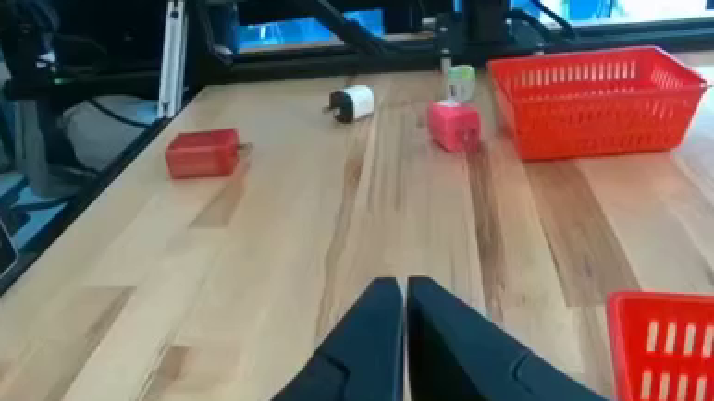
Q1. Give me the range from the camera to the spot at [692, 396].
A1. 256 mm

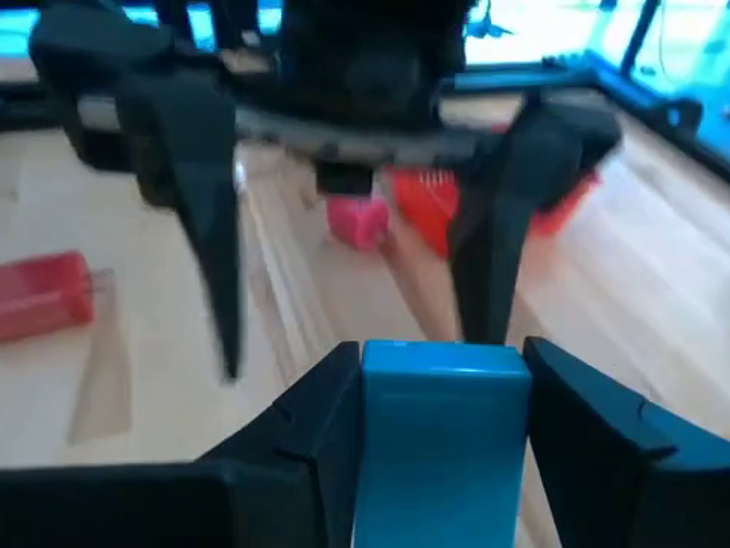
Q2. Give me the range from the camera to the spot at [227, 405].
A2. 291 mm

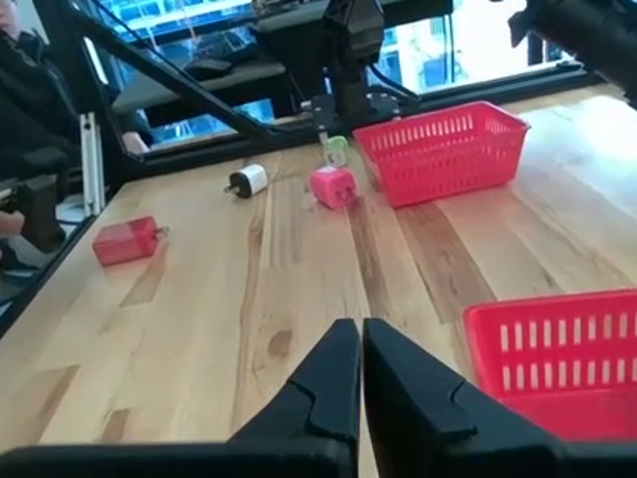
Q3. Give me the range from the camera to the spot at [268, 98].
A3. 1055 mm

